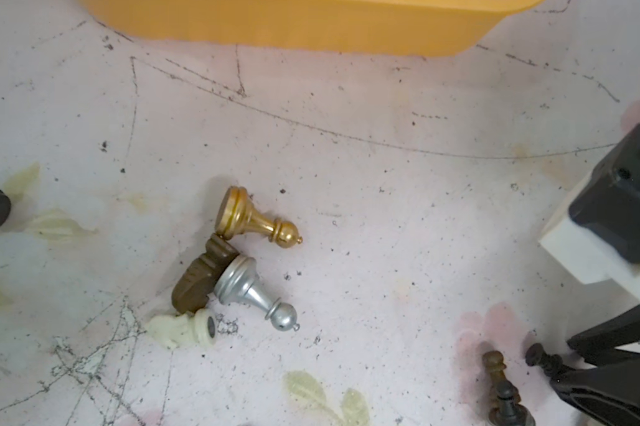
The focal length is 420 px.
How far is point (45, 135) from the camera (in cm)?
19.9
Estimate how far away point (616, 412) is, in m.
0.21
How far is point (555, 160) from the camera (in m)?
0.25
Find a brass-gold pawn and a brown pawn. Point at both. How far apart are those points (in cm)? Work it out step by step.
Brass-gold pawn: pixel (238, 220), depth: about 19.3 cm
Brown pawn: pixel (196, 285), depth: about 19.5 cm
Gap across the image: about 3.4 cm
Depth gap = 19.5 - 19.3 = 0.2 cm
Total distance = sqrt(gap across the image^2 + depth gap^2) = sqrt(3.4^2 + 0.2^2) = 3.4 cm
